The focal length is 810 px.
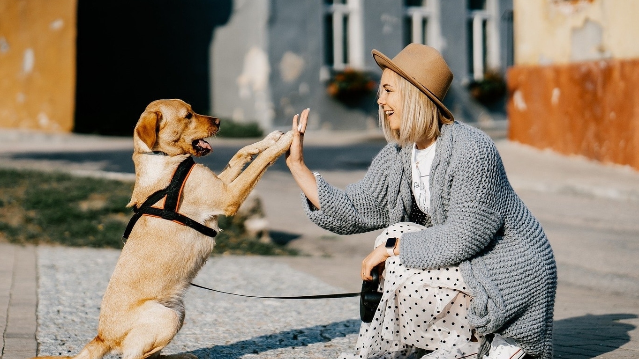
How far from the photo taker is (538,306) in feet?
13.3

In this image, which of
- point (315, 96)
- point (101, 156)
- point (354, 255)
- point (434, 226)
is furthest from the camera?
point (315, 96)

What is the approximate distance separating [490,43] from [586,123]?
11617mm

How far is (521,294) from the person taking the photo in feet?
13.1

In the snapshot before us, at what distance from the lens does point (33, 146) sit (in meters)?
15.5

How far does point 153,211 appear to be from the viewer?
424cm

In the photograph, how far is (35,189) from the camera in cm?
940

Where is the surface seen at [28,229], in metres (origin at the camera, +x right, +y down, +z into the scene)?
(-3.06, 0.52, 8.41)

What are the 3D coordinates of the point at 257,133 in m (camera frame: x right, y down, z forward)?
(-1.50, -1.12, 19.45)

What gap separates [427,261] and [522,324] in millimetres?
586

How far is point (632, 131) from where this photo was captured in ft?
38.5

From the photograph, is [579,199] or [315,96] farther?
[315,96]

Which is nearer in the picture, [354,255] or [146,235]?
[146,235]

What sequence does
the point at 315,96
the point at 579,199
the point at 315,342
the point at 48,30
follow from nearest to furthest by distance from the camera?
1. the point at 315,342
2. the point at 579,199
3. the point at 48,30
4. the point at 315,96

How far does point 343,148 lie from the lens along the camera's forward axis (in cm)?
1705

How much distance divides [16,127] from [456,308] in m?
15.0

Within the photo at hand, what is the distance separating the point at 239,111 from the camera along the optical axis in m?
20.4

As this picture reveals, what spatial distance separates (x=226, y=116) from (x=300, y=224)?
1146 cm

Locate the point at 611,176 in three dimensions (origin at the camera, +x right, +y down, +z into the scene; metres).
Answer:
(4.10, -0.05, 11.48)

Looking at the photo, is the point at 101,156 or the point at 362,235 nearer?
the point at 362,235

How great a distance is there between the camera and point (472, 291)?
3928 millimetres

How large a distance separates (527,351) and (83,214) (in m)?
5.91

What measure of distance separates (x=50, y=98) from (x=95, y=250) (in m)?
10.2
